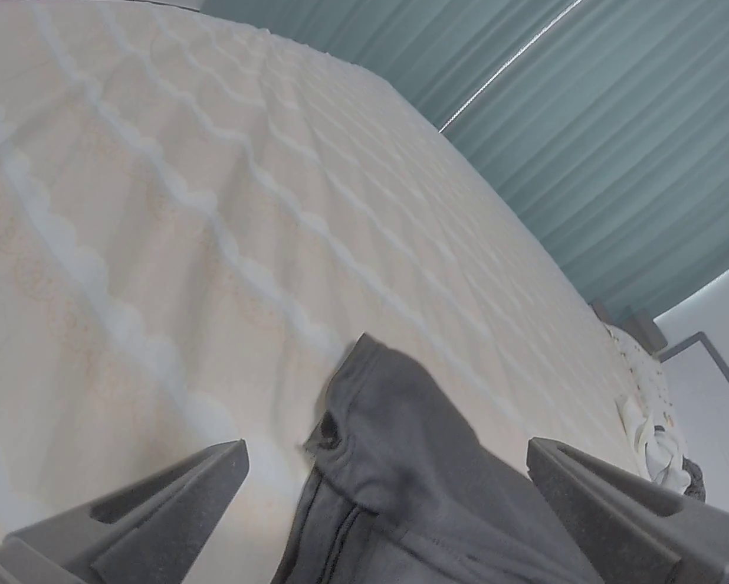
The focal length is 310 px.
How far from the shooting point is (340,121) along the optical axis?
16.04 inches

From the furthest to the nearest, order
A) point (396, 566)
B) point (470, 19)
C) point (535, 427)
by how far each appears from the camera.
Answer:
point (470, 19)
point (535, 427)
point (396, 566)

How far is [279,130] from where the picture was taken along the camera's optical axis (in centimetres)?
28.1

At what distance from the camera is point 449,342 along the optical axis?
256mm

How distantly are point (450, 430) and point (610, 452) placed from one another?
47.3 cm

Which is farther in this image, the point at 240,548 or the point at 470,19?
the point at 470,19

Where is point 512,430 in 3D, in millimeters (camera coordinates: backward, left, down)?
(-243, -132, 125)

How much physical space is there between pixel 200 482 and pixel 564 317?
77.1 centimetres

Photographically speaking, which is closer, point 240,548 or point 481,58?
point 240,548

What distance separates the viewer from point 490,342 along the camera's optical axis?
0.309 metres

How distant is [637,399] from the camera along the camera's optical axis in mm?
850

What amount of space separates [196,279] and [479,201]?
2.328 ft

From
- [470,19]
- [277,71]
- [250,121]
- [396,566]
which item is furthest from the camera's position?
[470,19]

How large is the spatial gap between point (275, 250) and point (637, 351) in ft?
5.304

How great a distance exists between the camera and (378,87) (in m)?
0.834

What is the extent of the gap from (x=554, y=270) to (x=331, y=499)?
1102mm

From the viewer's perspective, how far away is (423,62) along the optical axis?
1222 millimetres

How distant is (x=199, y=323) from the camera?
0.130 metres

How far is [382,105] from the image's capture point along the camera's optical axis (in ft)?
2.223

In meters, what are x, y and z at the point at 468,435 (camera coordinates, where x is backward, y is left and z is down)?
(-0.177, -0.065, 0.091)

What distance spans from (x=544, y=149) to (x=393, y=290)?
1476 millimetres

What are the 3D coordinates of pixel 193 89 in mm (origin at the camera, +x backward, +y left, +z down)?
(-232, 160, -185)

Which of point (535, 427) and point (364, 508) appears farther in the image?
point (535, 427)
